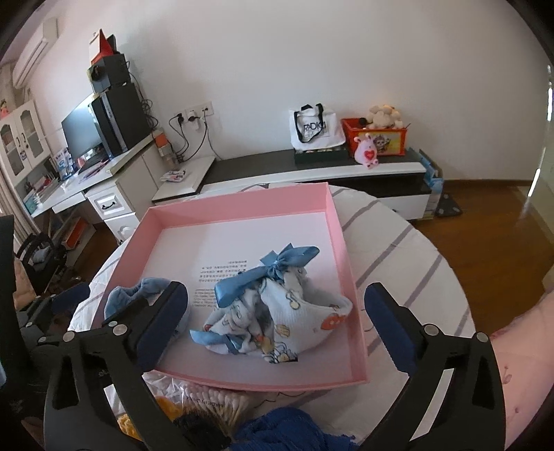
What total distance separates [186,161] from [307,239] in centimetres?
130.4

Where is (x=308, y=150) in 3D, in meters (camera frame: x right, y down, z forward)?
(0.181, -0.398, 1.102)

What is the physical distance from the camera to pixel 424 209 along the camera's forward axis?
106.8 cm

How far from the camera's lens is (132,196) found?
94.1 centimetres

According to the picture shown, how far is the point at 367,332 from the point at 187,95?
54.11 inches

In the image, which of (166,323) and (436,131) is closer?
(166,323)

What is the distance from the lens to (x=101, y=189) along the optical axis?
836 mm

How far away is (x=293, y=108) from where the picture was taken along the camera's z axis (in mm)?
1102

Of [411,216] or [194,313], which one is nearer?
[194,313]

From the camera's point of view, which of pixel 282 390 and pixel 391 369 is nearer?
pixel 282 390

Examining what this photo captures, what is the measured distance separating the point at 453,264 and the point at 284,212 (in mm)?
1195

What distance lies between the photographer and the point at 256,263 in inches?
10.04

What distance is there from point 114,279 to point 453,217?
1.759 meters

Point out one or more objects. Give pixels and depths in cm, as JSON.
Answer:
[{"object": "blue ribbon bow", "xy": [278, 263], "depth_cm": 17.4}, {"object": "white striped cover", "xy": [409, 264], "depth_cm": 21.3}, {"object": "box", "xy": [350, 278], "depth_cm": 17.9}]

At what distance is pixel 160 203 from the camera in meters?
1.100

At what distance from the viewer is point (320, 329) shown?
15.6 cm

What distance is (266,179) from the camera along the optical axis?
104.4cm

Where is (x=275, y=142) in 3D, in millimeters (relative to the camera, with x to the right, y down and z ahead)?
(6, -502, 1253)
